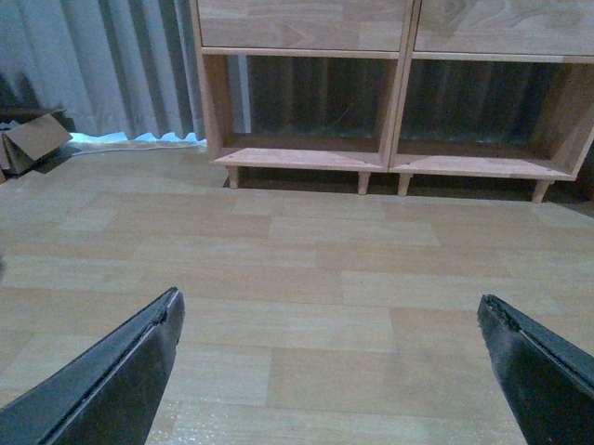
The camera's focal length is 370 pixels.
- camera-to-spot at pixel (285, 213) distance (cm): 116.9
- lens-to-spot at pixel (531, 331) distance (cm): 8.2
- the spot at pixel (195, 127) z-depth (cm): 171.2
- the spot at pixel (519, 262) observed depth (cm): 96.7
